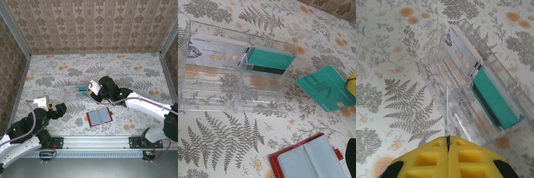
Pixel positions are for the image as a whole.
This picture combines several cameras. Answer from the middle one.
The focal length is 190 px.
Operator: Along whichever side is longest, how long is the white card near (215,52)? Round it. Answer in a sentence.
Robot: The longest measurement of the white card near (215,52) is around 9 cm.
